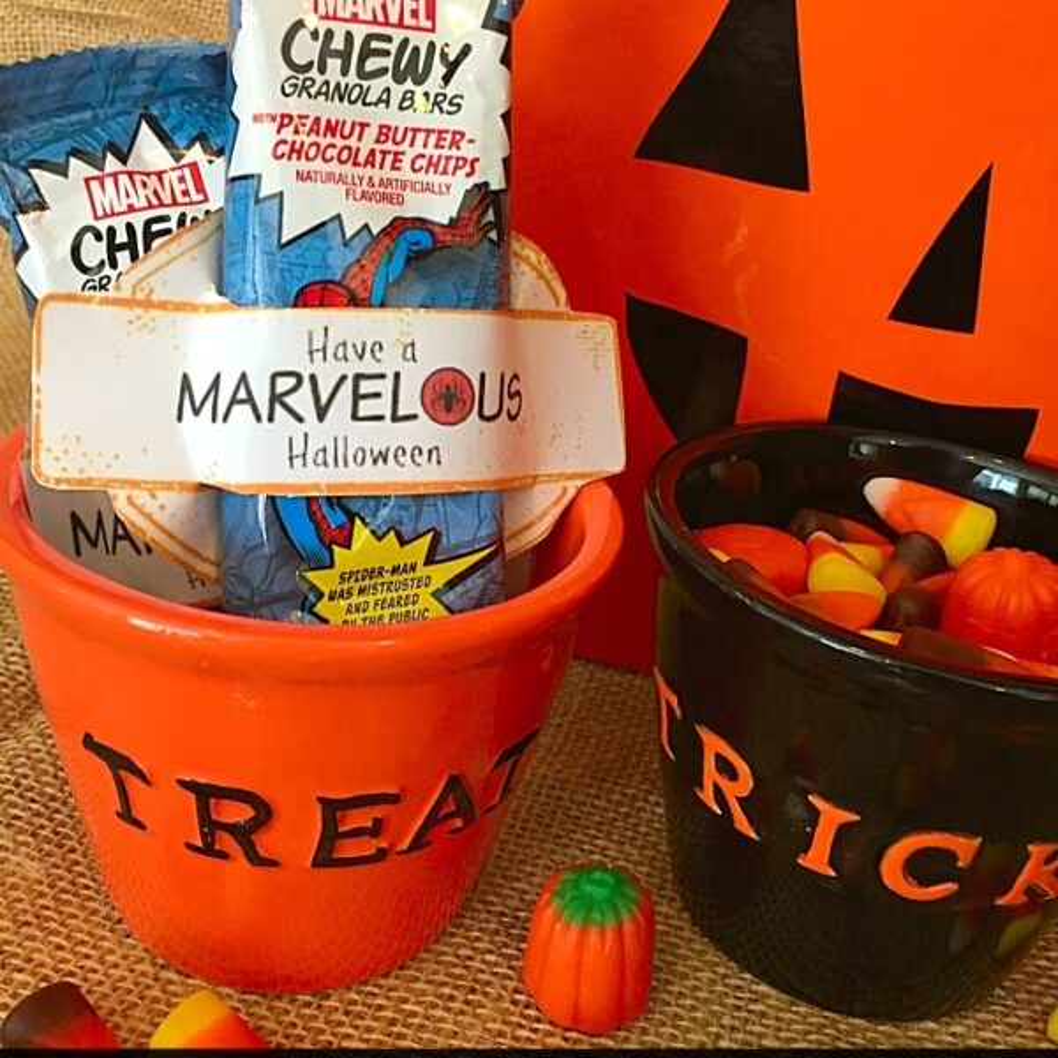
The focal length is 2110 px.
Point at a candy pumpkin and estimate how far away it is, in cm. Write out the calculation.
Position in the image: (591, 949)
Edges: (586, 1032), (595, 864)
Span in the image = √((595 - 586)² + (1032 - 864)²) = 168 px
Real span ≈ 2.7 cm
Distance = focal length × real span / span in the image = 2110 × 2.7 / 168 = 33.9 cm
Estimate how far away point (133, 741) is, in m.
0.32
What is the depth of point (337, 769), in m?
0.32
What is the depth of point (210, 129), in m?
0.35
